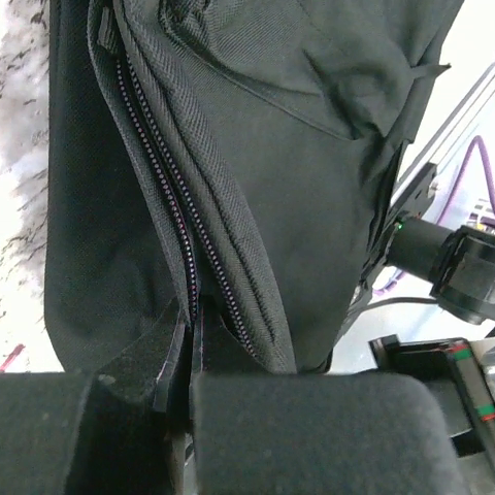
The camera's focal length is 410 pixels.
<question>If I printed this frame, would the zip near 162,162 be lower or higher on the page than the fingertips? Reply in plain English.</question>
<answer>The zip near 162,162 is higher in the frame.</answer>
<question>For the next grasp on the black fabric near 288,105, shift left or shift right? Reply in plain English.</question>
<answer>Right, I think.</answer>
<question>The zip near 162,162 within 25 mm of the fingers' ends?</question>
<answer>no</answer>
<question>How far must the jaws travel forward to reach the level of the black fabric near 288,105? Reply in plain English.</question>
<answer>149 mm in the pointing direction.</answer>
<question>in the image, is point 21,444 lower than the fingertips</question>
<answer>Yes.</answer>
